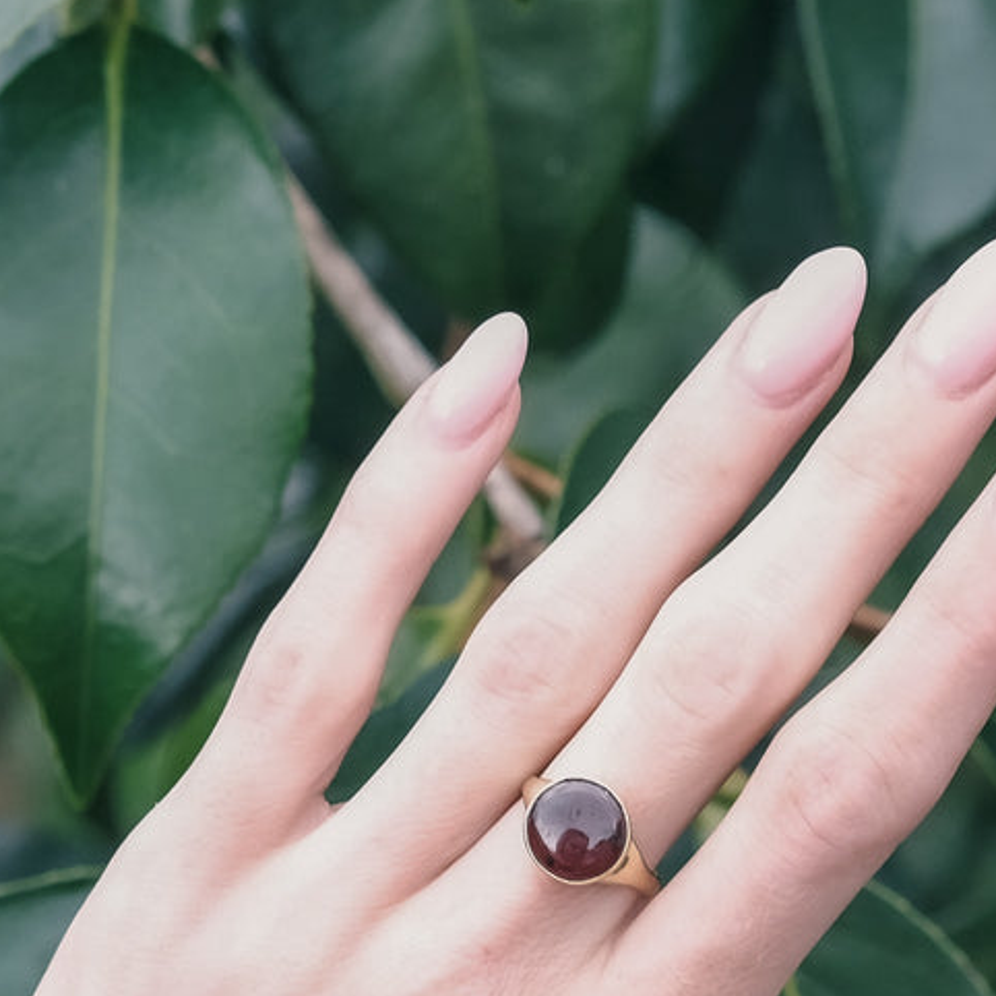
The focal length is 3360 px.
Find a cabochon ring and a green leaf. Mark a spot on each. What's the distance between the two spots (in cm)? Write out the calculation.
Cabochon ring: at (583, 835), depth: about 36.2 cm
Green leaf: at (108, 368), depth: about 39.3 cm
Offset in the image plane: about 7.9 cm
Depth offset = 39.3 - 36.2 = 3.1 cm
Straight-line distance = sqrt(offset in the image plane^2 + depth offset^2) = sqrt(7.9^2 + 3.1^2) = 8.5 cm
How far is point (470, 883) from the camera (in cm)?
37.0
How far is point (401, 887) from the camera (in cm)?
37.6
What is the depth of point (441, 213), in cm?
43.0
